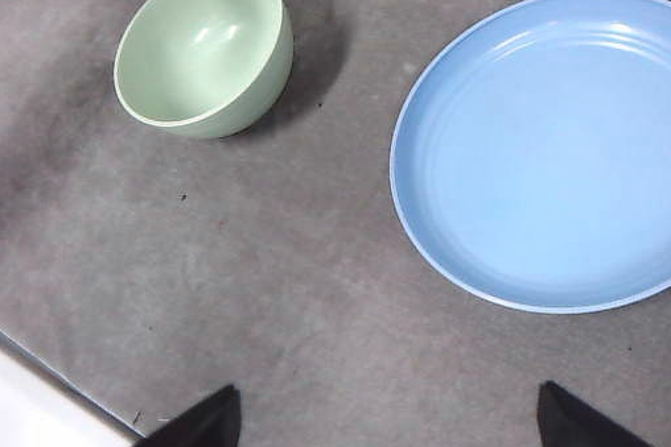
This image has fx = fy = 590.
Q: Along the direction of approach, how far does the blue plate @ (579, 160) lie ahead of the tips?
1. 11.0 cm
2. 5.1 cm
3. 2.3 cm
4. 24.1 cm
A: 4.
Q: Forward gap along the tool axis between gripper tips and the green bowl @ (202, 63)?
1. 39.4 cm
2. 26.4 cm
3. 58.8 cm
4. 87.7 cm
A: 1.
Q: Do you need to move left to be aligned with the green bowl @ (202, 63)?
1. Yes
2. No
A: 1.
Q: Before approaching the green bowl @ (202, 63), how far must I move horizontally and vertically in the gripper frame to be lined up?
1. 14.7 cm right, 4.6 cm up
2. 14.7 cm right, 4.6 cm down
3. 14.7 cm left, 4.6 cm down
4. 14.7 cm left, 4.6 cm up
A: 4.
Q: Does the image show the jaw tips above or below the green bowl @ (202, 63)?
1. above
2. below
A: 2.
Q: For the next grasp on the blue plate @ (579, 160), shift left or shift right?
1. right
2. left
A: 1.
